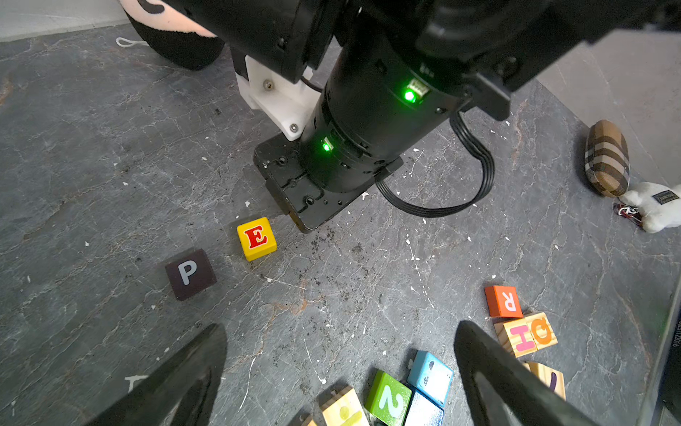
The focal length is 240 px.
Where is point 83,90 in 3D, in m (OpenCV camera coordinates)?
(-0.285, -0.127, 0.264)

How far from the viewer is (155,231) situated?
0.228 meters

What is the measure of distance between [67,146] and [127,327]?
0.183 metres

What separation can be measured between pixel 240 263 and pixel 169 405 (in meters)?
0.172

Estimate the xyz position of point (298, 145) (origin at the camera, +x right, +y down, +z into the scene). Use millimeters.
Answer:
(-29, -44, 165)

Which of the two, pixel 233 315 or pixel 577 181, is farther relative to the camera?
pixel 577 181

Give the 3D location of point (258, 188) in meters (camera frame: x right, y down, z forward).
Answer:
(-0.089, -0.026, 0.266)

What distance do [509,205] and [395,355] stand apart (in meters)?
0.253

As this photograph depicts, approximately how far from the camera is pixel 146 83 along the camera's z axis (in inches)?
11.20

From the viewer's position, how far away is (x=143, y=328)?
0.655 ft

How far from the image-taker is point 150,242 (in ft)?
0.733

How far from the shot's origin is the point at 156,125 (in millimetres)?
267

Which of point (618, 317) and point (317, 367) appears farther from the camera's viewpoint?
point (618, 317)

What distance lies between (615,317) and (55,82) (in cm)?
70.6

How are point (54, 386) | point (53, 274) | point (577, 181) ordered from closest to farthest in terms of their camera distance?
point (54, 386), point (53, 274), point (577, 181)

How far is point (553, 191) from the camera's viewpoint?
0.371 metres

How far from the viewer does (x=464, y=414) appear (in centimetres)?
22.9

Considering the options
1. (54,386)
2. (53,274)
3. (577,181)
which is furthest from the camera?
(577,181)

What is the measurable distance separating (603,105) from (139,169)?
0.778 metres

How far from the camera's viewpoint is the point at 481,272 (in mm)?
288

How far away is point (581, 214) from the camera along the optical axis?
1.200 ft

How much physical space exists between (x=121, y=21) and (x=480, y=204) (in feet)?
1.759

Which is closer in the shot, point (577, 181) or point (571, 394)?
point (571, 394)
